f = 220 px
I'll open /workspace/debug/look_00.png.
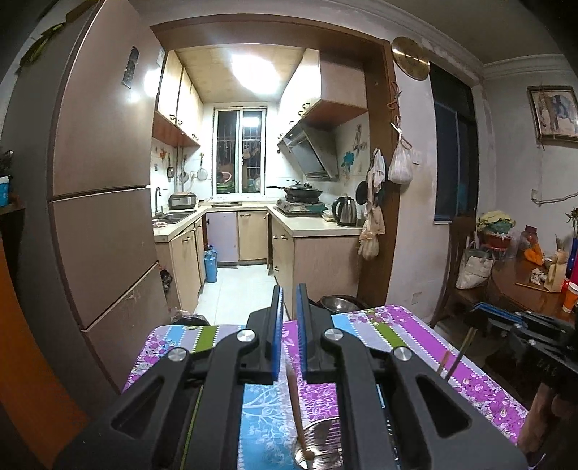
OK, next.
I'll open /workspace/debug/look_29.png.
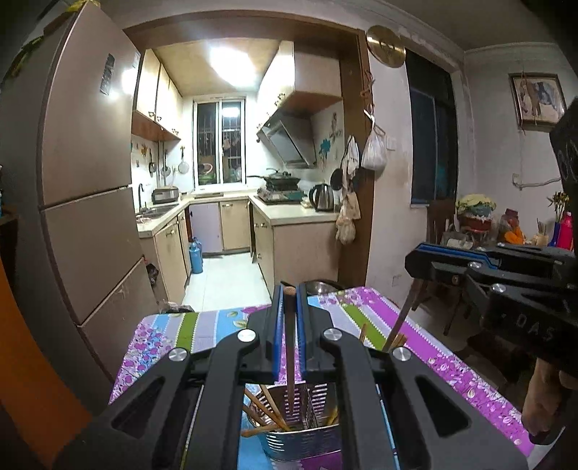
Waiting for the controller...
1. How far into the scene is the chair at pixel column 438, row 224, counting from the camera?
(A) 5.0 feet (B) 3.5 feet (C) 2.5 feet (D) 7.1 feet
(A) 5.0 feet
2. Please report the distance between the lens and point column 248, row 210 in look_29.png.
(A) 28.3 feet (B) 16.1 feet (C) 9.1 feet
(C) 9.1 feet
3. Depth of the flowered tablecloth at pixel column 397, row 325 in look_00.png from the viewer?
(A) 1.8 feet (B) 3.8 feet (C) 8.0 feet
(A) 1.8 feet
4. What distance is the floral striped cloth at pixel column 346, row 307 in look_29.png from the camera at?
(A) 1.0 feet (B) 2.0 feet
(B) 2.0 feet
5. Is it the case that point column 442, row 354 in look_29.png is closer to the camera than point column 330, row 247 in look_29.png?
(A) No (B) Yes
(B) Yes
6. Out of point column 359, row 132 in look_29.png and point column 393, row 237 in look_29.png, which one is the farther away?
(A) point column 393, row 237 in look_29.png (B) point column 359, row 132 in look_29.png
(A) point column 393, row 237 in look_29.png
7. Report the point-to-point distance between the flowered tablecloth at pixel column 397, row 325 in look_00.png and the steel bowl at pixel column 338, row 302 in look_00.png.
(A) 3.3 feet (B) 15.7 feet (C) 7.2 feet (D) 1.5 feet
(A) 3.3 feet
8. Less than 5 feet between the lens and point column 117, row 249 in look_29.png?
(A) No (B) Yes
(B) Yes
